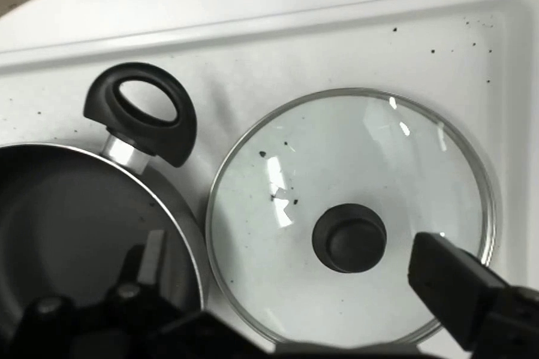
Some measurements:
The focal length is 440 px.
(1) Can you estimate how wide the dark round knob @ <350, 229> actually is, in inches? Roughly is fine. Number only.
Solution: 2
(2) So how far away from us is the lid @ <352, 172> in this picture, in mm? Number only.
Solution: 395
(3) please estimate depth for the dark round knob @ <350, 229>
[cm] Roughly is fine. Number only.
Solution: 35
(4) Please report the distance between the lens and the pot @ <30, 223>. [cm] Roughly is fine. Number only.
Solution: 44
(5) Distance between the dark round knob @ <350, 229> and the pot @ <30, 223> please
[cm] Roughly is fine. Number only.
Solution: 30
